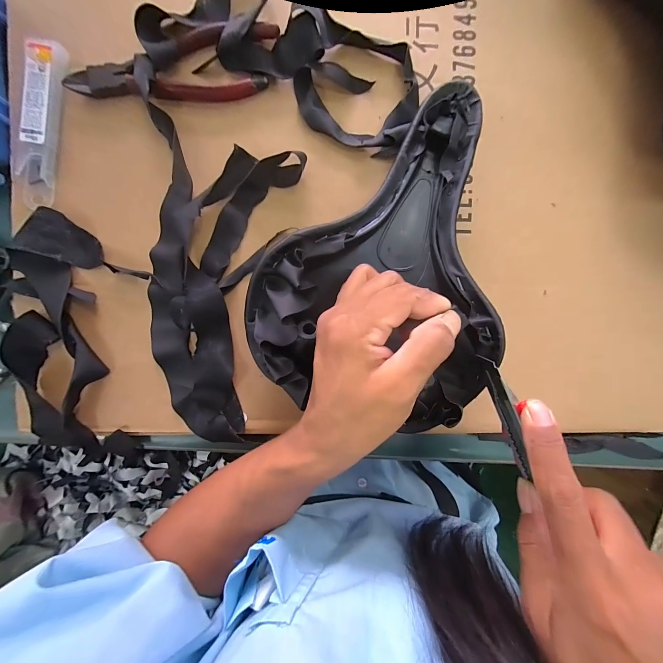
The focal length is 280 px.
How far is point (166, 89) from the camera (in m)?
0.22
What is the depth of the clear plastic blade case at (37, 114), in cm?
22.1
